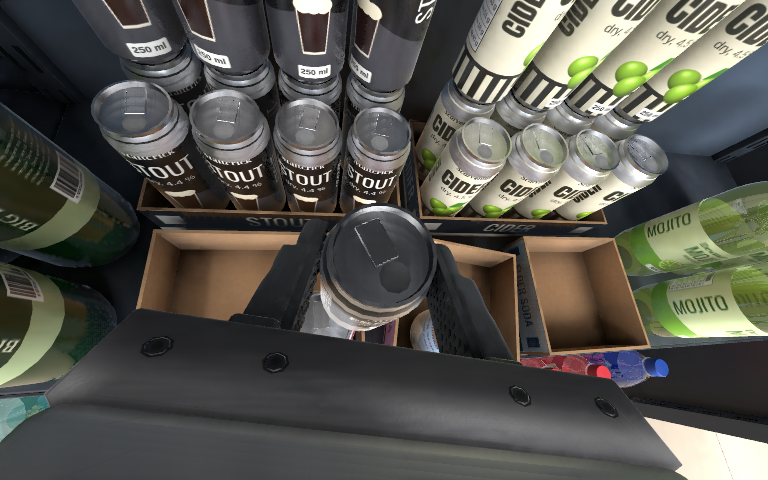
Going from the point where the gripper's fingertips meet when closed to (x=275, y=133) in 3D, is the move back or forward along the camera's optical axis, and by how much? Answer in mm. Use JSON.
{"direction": "forward", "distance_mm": 68}

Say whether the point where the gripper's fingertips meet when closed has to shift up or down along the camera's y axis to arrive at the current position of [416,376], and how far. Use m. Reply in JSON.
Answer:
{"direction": "down", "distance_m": 0.024}

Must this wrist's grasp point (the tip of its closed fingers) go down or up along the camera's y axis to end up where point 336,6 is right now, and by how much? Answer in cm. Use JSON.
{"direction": "up", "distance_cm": 14.8}

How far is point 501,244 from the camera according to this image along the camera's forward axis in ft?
1.24

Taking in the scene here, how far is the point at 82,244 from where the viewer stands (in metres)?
0.23

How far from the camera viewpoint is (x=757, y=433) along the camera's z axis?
1.641 feet

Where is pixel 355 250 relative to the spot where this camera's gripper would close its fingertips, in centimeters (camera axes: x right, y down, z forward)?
(-0.8, 0.0, -2.9)

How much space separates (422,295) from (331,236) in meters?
0.05

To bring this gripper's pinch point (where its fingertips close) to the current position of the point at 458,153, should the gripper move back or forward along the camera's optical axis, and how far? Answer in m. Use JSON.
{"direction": "forward", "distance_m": 0.097}

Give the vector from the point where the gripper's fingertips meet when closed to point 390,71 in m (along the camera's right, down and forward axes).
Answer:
(0.009, -0.129, 0.065)

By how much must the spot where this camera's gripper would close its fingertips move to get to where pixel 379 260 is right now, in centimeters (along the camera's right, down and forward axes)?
(0.2, 0.4, -3.0)

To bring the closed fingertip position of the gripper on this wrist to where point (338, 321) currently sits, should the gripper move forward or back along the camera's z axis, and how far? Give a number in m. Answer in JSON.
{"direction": "forward", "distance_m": 0.020}

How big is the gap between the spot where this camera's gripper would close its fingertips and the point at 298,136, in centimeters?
11.9

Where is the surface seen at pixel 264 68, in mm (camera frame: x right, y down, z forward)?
(-94, -134, 230)

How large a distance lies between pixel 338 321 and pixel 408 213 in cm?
8.2

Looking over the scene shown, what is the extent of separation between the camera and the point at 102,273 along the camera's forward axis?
0.913 feet

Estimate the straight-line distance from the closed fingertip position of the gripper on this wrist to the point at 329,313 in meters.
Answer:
0.05

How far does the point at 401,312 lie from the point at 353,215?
1.83 inches

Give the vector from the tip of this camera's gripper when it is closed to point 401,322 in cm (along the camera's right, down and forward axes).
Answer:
(2.3, 8.4, 16.2)

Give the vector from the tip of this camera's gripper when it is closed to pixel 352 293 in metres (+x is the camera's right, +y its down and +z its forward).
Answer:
(-0.008, 0.016, -0.039)
